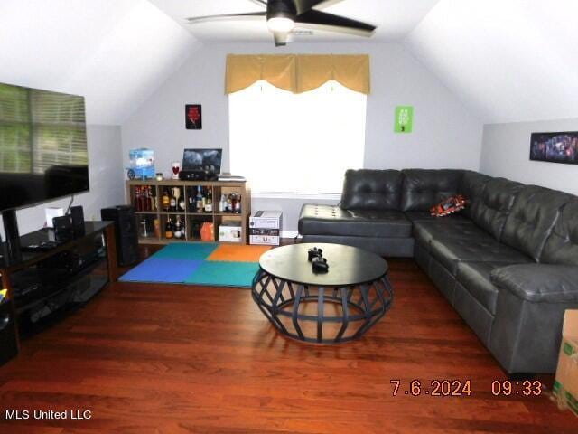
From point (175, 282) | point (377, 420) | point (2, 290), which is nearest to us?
point (377, 420)

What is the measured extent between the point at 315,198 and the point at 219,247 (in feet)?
4.45

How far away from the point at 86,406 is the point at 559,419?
89.8 inches

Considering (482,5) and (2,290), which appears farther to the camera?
(482,5)

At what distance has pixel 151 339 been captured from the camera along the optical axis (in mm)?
2578

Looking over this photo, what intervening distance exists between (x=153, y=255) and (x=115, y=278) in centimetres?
80

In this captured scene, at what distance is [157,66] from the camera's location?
4.38 m

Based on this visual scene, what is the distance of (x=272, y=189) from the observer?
5.11 m

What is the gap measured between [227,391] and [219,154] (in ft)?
11.2

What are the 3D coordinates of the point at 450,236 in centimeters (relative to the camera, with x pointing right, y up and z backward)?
(136, -16, -336)

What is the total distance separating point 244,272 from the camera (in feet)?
12.3

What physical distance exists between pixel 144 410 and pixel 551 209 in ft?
9.29

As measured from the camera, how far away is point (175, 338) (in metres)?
2.59

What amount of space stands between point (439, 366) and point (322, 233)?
1942 millimetres

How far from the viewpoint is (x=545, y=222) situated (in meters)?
2.77

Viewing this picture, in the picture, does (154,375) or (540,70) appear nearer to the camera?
(154,375)

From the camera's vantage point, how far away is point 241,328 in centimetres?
273

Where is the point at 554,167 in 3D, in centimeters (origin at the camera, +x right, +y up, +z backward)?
(216, 40, -324)

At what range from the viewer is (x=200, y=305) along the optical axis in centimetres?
309

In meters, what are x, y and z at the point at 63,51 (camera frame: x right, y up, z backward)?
(-1.70, 1.25, -3.01)

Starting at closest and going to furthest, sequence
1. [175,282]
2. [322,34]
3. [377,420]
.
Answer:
1. [377,420]
2. [175,282]
3. [322,34]

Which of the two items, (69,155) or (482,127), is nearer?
(69,155)

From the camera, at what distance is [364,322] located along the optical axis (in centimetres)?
279
